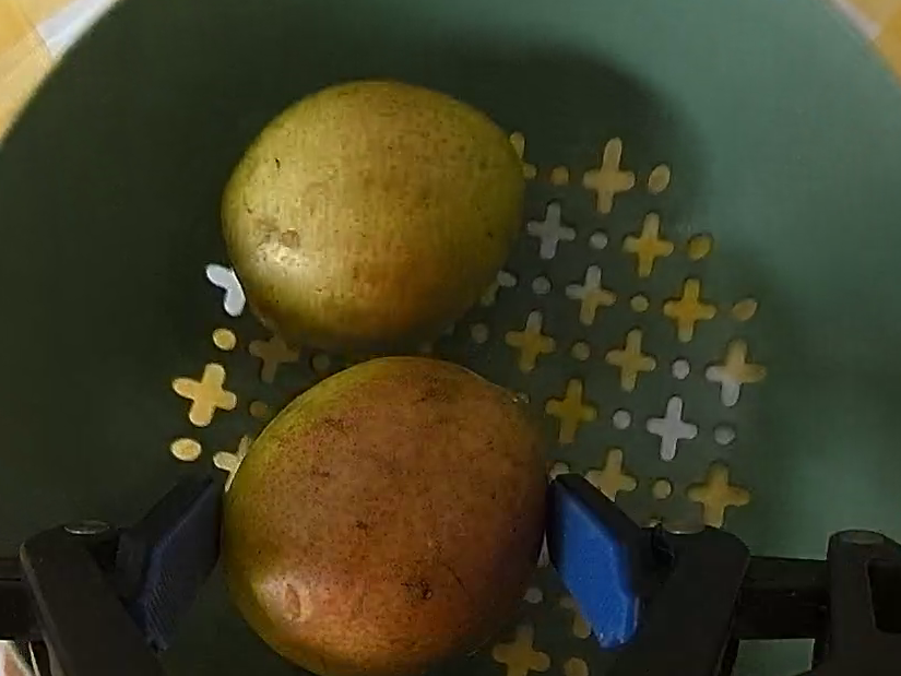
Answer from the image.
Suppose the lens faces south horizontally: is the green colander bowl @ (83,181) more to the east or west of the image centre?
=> East.
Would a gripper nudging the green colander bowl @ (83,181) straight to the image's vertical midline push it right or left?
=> Right.
